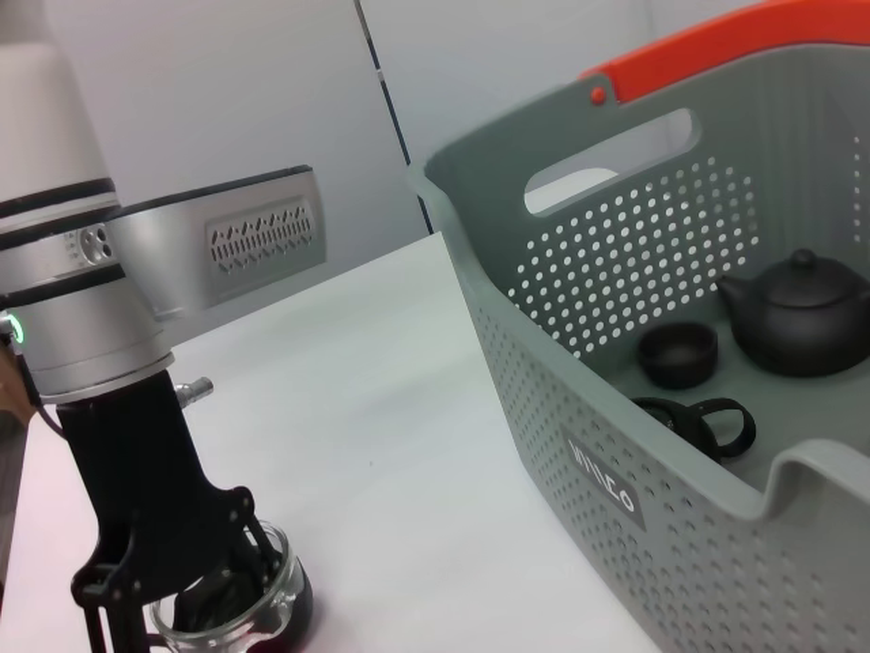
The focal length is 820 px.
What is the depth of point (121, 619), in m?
0.335
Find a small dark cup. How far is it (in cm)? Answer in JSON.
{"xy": [677, 354], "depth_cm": 50.7}
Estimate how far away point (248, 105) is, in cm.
86.1
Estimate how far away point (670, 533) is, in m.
0.283
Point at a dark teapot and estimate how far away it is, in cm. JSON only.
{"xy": [798, 319], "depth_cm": 46.6}
